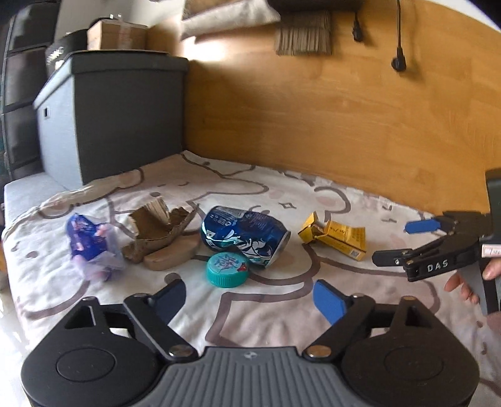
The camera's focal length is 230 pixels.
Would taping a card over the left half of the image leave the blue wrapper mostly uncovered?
No.

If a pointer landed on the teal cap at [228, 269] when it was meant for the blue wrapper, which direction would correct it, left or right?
Left.

